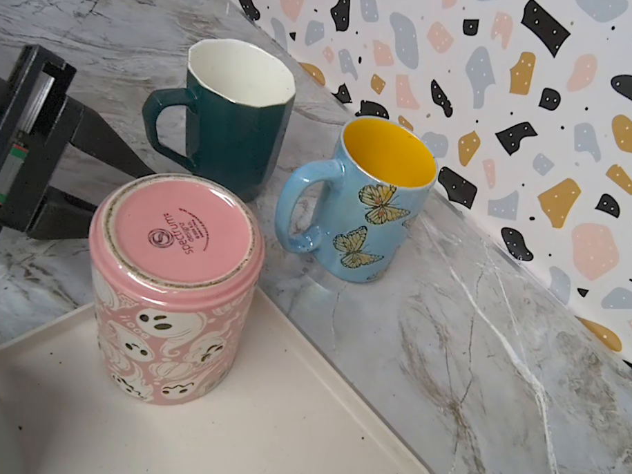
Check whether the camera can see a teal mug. Yes
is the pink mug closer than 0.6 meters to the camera Yes
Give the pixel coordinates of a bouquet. Bouquet not visible
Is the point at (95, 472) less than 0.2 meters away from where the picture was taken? No
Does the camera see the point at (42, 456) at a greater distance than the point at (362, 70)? No
